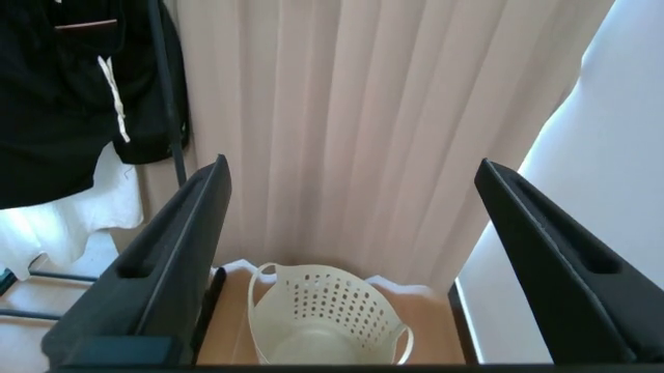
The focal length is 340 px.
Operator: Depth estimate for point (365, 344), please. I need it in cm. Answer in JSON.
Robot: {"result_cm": 115.5}
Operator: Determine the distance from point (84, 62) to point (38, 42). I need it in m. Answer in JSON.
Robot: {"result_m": 0.090}
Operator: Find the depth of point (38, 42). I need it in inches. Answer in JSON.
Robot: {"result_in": 28.6}
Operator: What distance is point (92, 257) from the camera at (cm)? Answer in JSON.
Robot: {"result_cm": 132.8}
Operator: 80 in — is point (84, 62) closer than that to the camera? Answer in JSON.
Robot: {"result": true}
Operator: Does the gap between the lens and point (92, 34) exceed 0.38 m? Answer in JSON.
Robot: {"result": true}
